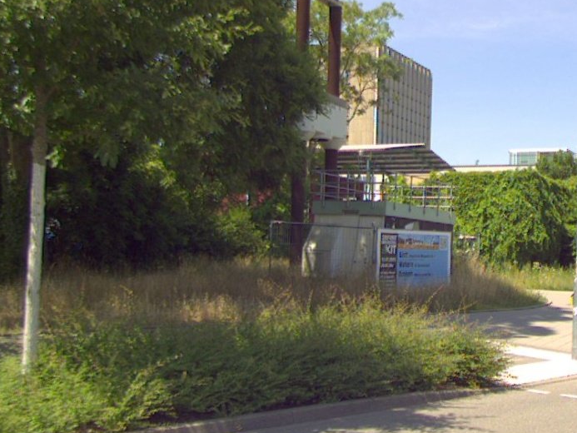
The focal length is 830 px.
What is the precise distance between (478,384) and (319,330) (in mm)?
2567

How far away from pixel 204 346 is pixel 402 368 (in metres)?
2.32

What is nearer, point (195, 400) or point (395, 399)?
point (195, 400)

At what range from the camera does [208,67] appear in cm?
721

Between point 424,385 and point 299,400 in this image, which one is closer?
point 299,400

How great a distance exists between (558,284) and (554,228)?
12.1 m

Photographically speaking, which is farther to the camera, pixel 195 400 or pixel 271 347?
pixel 271 347

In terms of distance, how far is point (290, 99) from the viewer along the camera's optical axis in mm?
16995

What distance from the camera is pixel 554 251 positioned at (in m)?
45.5

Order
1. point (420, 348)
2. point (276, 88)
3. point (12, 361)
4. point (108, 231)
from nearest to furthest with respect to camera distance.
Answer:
point (12, 361) < point (420, 348) < point (276, 88) < point (108, 231)

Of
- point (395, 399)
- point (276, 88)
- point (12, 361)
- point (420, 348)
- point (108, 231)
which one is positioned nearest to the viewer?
point (12, 361)

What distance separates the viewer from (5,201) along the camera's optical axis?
1936cm

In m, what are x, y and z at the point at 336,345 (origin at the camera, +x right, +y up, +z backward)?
(0.54, -1.35, -8.95)

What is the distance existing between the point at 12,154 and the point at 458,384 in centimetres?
1271

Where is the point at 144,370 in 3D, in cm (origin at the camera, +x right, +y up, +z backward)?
(-125, -131, -749)

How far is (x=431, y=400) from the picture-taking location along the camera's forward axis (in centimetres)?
906

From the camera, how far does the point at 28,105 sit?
25.1ft

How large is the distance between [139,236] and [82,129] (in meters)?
18.9

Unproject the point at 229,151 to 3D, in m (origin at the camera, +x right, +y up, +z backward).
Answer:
(-1.11, 1.22, -16.72)

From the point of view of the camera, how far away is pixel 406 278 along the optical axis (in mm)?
22970

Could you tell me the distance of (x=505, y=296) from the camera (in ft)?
75.0

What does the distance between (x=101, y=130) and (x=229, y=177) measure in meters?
9.22

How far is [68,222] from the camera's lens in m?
23.6
